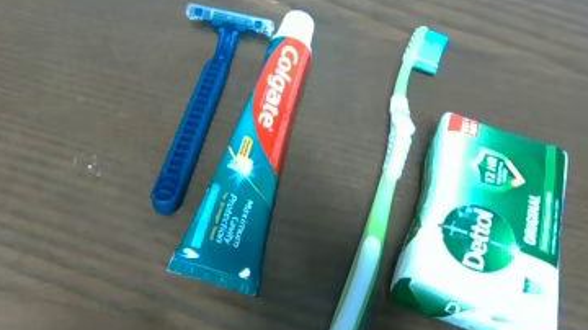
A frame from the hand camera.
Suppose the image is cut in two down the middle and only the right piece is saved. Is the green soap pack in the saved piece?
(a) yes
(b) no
a
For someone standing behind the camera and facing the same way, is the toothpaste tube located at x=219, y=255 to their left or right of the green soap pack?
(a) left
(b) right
a
